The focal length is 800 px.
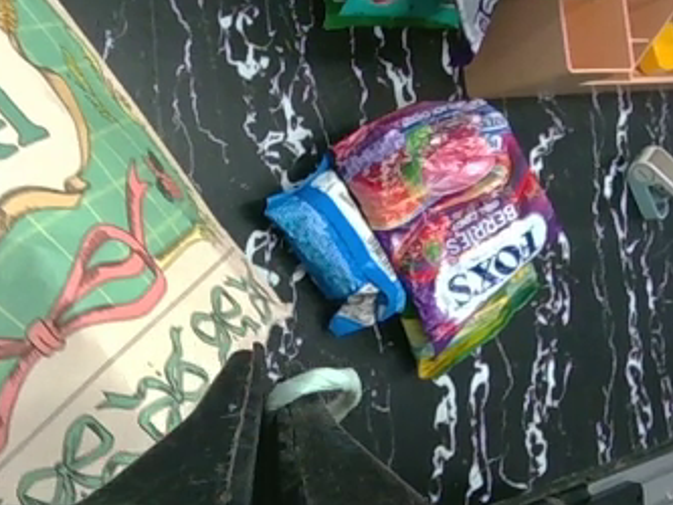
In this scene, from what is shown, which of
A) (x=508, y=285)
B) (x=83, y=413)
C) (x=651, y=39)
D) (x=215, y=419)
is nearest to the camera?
(x=215, y=419)

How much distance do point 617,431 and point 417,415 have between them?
25.9 cm

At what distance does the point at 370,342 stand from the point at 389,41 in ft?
0.688

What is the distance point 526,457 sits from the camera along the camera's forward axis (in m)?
0.635

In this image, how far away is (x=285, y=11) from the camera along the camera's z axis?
19.73 inches

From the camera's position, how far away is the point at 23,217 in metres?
0.188

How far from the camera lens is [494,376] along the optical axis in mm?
613

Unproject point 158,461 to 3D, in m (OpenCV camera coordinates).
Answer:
(-0.021, 0.024, 0.090)

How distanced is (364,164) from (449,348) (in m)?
0.147

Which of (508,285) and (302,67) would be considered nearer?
(302,67)

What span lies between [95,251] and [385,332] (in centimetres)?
36.4

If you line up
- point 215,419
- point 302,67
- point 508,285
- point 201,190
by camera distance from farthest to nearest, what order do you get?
point 508,285 > point 302,67 > point 201,190 > point 215,419

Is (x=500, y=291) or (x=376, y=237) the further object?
(x=500, y=291)

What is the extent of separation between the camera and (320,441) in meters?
0.097

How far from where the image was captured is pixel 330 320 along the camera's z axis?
50.9 cm

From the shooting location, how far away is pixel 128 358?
19.0 cm

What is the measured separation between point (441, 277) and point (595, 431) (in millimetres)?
276

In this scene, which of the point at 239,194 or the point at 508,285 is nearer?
the point at 239,194

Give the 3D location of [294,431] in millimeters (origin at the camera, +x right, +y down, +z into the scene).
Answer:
(-6, 23, 102)

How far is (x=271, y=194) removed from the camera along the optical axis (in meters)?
0.485

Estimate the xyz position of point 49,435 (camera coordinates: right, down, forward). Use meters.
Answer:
(-0.067, 0.043, 0.179)

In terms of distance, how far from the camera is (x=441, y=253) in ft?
1.699

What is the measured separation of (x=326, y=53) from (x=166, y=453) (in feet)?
1.494
